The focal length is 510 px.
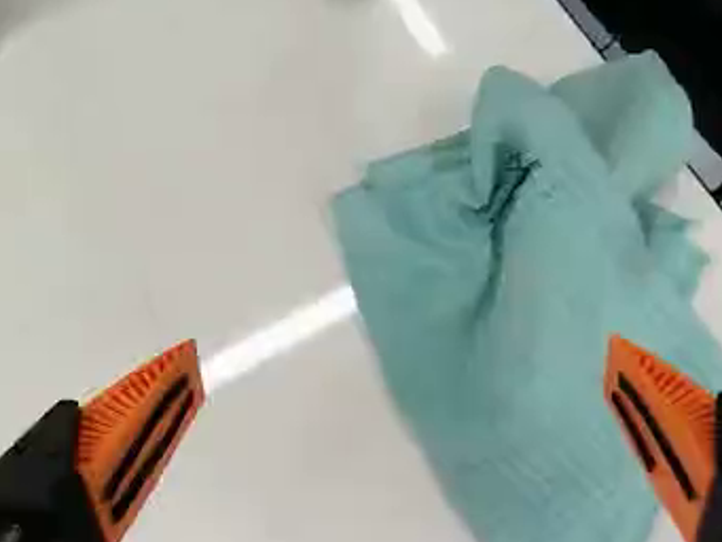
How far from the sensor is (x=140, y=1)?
0.337 m

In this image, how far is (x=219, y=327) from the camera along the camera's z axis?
290 millimetres

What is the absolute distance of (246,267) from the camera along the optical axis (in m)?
0.294

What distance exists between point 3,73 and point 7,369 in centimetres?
19.0

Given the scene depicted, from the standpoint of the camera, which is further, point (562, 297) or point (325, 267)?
point (325, 267)

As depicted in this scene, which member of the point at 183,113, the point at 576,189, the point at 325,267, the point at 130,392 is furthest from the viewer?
the point at 183,113

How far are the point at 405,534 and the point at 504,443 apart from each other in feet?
0.228

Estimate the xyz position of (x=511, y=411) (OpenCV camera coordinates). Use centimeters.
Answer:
(7.1, 6.6, 23.8)

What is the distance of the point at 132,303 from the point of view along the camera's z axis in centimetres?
29.8

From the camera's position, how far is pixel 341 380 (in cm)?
27.6

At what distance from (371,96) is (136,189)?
0.152 m

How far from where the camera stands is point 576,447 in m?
0.229

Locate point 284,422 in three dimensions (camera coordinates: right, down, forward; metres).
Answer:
(-0.040, 0.079, 0.276)

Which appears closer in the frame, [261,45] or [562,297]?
[562,297]

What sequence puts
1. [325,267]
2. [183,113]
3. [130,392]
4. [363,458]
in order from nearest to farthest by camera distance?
[130,392] < [363,458] < [325,267] < [183,113]

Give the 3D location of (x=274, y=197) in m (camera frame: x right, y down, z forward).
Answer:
(-0.051, -0.043, 0.301)

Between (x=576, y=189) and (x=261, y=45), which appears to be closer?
(x=576, y=189)

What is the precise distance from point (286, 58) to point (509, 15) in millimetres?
144

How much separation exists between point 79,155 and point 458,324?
0.251 meters

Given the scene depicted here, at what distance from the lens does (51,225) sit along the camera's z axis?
12.32 inches

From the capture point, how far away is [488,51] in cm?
30.3

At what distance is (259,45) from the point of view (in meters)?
0.321

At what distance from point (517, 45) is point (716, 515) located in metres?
0.275
